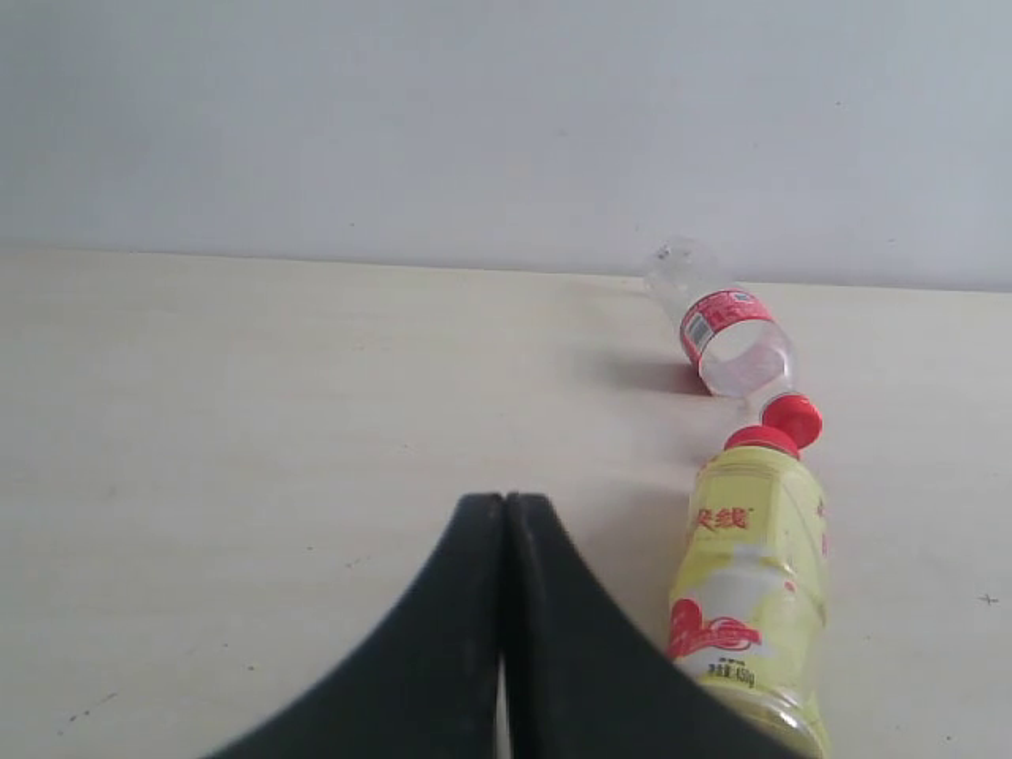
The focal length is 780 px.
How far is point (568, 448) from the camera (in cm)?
47.6
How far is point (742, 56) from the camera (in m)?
0.63
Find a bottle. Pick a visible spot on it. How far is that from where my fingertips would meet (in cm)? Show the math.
Where the fingertips would meet: at (513, 551), depth ≈ 12.0 cm
Bottle: at (750, 584), depth ≈ 30.9 cm
Forward = object depth − fingertip depth = 30.9 − 12.0 = 18.9 cm
Right of the fingertips ≈ 9.6 cm
Down from the fingertips ≈ 6.3 cm
Straight-line distance = √(forward² + right² + down²) = √(18.9² + 9.6² + 6.3²) = 22.1 cm
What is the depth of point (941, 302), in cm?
73.3
